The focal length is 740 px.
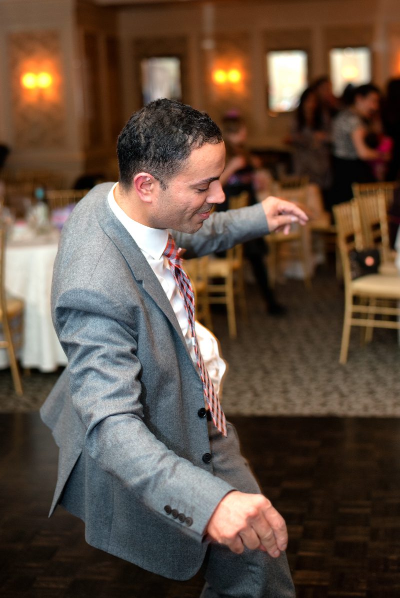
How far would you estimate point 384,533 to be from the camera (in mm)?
2691

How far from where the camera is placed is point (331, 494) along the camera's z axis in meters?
3.02

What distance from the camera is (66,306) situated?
1.37 meters

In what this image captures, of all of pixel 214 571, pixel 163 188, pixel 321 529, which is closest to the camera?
pixel 163 188

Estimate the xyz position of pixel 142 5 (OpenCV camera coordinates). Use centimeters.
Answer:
(-92, -470, 1188)

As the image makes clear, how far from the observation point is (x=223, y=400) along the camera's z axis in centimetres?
421

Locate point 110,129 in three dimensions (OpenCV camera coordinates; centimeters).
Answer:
(-142, -269, 1176)

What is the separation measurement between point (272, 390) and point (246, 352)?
80 centimetres

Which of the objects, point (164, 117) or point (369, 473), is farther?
point (369, 473)

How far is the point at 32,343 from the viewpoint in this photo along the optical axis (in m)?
4.75

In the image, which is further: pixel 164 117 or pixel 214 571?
pixel 214 571

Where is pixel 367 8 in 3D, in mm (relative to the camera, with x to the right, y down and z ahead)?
(2691, -4671, 11922)

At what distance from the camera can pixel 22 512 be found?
299cm

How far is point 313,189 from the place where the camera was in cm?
766

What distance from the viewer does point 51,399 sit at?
1.80m

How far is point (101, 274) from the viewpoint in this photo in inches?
54.7

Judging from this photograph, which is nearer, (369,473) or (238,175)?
(369,473)

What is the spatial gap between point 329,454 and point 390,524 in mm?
686

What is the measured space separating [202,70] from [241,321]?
7.48 metres

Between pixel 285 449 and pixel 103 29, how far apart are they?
374 inches

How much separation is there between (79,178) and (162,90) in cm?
388

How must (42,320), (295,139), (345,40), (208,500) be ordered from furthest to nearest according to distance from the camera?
(345,40) → (295,139) → (42,320) → (208,500)

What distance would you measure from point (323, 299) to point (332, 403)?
2574 millimetres
